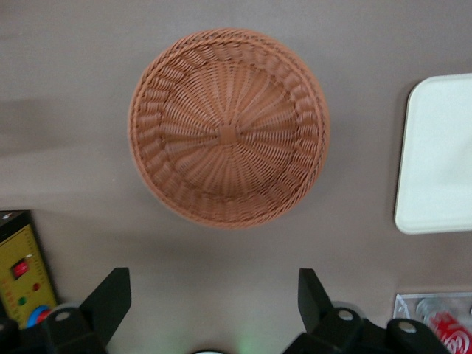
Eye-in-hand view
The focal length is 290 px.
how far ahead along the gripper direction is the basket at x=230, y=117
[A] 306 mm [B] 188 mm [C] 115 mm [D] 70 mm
[A] 306 mm
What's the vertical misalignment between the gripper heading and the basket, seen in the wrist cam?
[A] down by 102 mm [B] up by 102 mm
[B] up by 102 mm
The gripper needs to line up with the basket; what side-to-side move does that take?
Right by 2 mm.
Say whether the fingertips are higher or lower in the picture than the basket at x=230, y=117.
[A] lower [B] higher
[A] lower
